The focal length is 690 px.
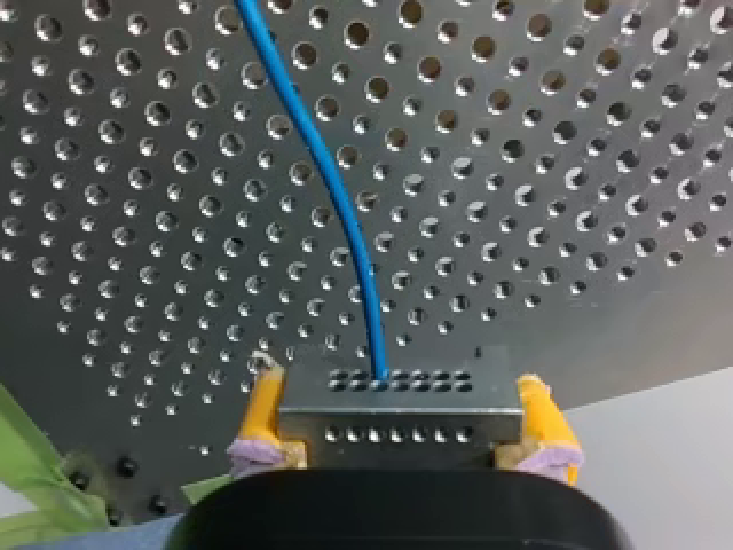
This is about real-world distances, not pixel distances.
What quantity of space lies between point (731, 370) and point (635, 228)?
94 millimetres

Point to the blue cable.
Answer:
(347, 207)

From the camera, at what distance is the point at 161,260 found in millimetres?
293

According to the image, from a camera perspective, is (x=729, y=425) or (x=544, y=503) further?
(x=729, y=425)

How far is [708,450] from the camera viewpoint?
0.339 m

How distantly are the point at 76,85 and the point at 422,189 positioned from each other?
0.133 meters

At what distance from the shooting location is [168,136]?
265 mm

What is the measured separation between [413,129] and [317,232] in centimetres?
5.8

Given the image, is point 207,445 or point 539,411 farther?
point 207,445

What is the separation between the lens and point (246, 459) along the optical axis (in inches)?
4.48

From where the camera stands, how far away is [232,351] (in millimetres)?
317

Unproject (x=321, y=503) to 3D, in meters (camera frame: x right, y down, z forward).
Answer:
(-0.005, 0.027, 0.082)

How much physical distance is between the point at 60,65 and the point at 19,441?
0.197m

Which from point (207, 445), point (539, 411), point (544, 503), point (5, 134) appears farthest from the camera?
point (207, 445)

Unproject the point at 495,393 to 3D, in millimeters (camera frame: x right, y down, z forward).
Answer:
(22, 20, 115)

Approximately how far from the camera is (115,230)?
28.8cm

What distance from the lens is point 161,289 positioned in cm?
30.1

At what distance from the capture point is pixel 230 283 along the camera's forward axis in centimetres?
29.7

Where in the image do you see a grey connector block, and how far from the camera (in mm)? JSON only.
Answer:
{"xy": [397, 415], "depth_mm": 112}
